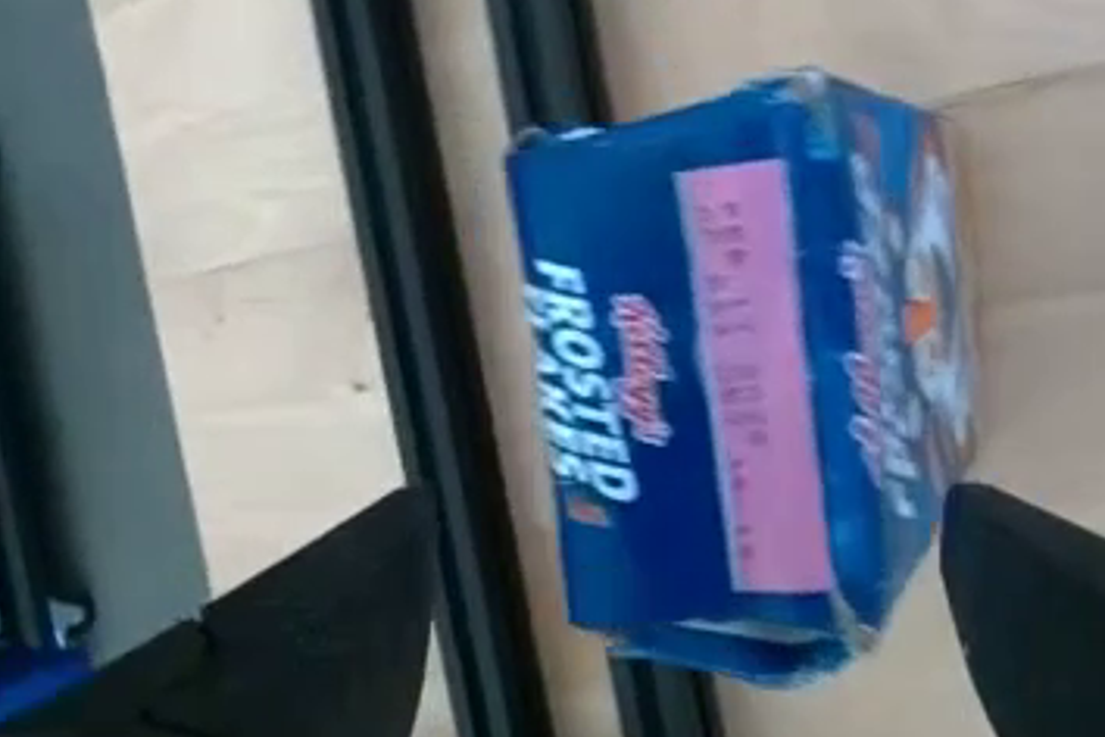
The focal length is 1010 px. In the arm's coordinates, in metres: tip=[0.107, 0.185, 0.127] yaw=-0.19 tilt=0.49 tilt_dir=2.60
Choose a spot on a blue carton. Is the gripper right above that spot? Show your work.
Blue carton: at (738, 366)
Going straight down, the gripper lands at: (739, 470)
Error right in the picture ≈ -0.001 m
Error up in the picture ≈ 0.012 m
Picture right, in the arm's axes = (cos(yaw), sin(yaw)) = (cos(-0.19), sin(-0.19)) = (0.982, -0.189)
Picture up, in the arm's axes = (-sin(yaw), cos(yaw)) = (0.189, 0.982)
Move = error right × picture right + error up × picture up = -0.001 × (0.982, -0.189) + 0.012 × (0.189, 0.982) = (0.001, 0.012) m
Target = tip + move = (0.107, 0.185) + (0.001, 0.012) = (0.108, 0.197) m
Length of the move = √(0.001² + 0.012²) = 0.012 m
Lined up (within 0.02 m)? 0.012 < 0.02, so yes
